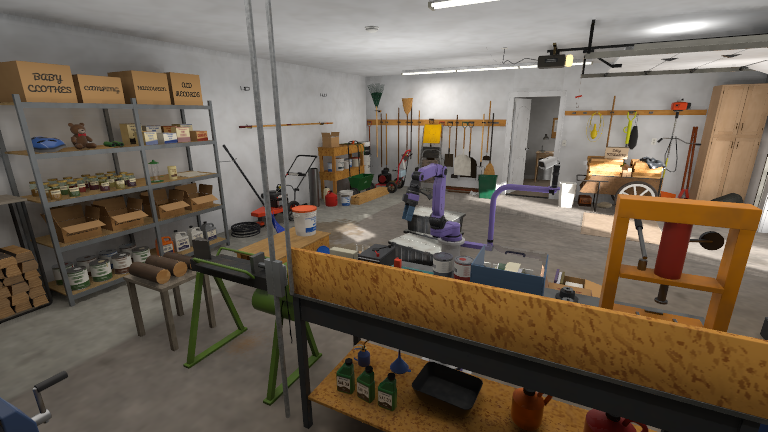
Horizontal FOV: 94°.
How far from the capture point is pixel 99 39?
12.564 ft

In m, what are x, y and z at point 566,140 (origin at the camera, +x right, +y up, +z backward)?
(3.613, 1.495, -7.135)

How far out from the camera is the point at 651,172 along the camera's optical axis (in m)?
6.00

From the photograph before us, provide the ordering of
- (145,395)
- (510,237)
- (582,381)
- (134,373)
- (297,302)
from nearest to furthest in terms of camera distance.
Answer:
(582,381), (297,302), (145,395), (134,373), (510,237)

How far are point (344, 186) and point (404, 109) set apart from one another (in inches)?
88.87

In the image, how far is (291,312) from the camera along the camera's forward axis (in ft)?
7.27

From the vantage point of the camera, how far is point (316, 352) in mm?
2627

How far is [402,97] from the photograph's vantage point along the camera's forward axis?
332.09 inches

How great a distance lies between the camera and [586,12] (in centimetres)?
326.6

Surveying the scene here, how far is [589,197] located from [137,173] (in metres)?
7.33

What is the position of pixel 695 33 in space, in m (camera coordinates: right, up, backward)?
(3.604, 2.112, -4.171)

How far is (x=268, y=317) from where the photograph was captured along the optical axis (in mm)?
3191

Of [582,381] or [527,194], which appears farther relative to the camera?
[527,194]

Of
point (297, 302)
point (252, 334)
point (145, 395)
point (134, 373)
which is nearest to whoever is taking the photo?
point (297, 302)

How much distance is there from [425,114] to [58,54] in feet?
20.84

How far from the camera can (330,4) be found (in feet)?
9.77

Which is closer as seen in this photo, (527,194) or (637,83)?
(637,83)

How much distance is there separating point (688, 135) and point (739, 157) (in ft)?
2.65

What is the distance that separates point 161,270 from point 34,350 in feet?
4.04

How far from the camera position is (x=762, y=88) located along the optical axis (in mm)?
5404

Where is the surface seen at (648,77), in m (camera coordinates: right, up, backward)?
(4.645, 2.432, -6.330)

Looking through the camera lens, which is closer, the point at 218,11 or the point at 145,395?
the point at 145,395

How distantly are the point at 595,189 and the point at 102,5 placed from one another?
7087 mm
